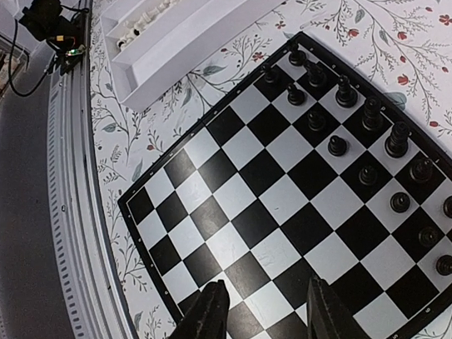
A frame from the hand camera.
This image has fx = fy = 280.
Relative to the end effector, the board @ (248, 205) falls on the left.
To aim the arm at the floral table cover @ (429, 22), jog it 18.2 cm to the right and 10.3 cm up.
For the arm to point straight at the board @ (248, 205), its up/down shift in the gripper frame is 6.1 cm down.
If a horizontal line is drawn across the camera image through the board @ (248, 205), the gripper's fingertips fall below it.
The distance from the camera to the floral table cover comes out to 25.0 cm.
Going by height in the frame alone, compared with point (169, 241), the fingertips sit lower.
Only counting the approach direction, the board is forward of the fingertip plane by 13.5 cm.
